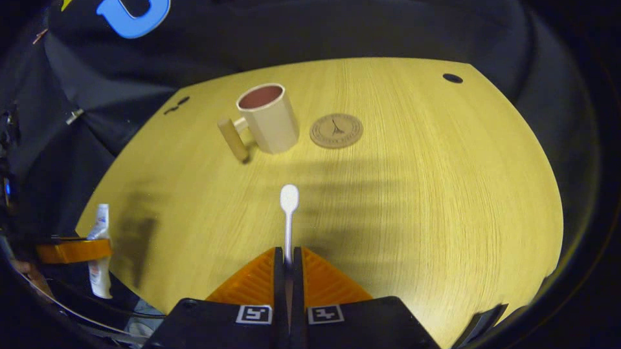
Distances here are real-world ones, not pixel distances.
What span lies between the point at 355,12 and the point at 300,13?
0.145 meters

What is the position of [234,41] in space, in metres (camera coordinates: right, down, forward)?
(-0.206, -0.435, 0.452)

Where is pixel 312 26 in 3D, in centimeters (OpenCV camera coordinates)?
(2.4, -43.9, 41.5)

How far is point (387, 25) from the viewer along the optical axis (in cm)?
38.7

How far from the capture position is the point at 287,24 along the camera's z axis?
409mm

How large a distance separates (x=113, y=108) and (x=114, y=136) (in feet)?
0.498

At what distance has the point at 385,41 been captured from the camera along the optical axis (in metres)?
0.439

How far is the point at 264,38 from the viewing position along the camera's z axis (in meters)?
0.449

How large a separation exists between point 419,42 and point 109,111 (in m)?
1.126

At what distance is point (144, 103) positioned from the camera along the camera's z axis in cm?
57.2

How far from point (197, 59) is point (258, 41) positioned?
219 mm

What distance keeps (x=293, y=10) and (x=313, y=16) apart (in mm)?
57

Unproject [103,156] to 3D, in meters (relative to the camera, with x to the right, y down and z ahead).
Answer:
(-0.941, -0.072, 0.591)

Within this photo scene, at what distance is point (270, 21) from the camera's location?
15.63 inches

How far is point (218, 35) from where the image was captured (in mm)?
423

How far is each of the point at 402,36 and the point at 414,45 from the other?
4.8 centimetres

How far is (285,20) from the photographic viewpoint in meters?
0.396

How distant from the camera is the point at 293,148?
1.270 ft
